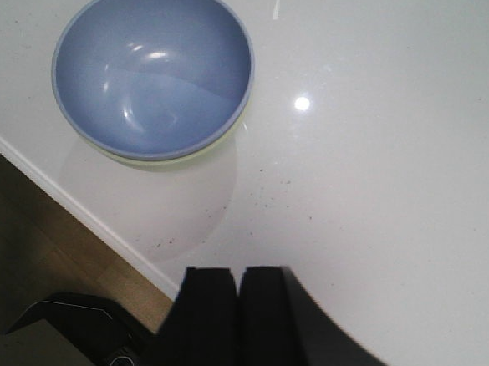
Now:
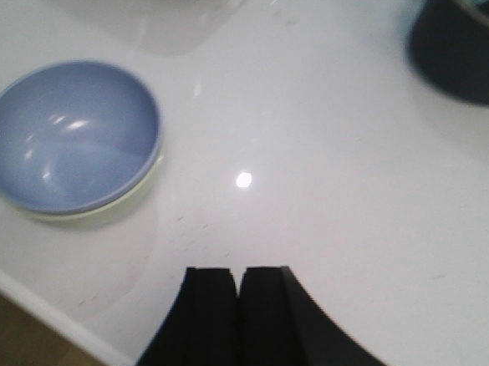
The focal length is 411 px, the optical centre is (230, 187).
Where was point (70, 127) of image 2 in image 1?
[150, 57]
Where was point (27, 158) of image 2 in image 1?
[104, 89]
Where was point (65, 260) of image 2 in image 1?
[141, 202]
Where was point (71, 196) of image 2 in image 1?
[149, 135]
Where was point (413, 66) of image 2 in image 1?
out of view
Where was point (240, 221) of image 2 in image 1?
[327, 179]
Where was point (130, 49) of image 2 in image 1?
out of view
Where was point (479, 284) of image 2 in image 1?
out of view
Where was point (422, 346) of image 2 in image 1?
out of view
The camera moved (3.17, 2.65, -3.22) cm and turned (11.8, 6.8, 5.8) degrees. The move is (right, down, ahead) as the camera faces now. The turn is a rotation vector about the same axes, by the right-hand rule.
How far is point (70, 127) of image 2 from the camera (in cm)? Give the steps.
Match in image 1: (150, 57)
Lens distortion: small
Corrected for the turn = (150, 57) rotated by (-11.8, -6.8, -5.8) degrees = (94, 154)
Disparity in y = 154 - 127 = 27 px
Pixels from centre = 154 - 187 = -33 px
Depth = (focal length × move down - pixels from centre × move ahead) / disparity = (411 × 2.65 - (-33) × (-3.22)) / 27 = (1089.15 - 106.26) / 27 = 982.89 / 27 = 36.4 cm
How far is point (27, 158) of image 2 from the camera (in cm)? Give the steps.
Match in image 1: (104, 89)
Lens distortion: small
Corrected for the turn = (104, 89) rotated by (-11.8, -6.8, -5.8) degrees = (47, 189)
Disparity in y = 189 - 158 = 31 px
Pixels from centre = 189 - 187 = 2 px
Depth = (focal length × move down - pixels from centre × move ahead) / disparity = (411 × 2.65 - 2 × (-3.22)) / 31 = (1089.15 - (-6.44)) / 31 = 1095.59 / 31 = 35.3 cm
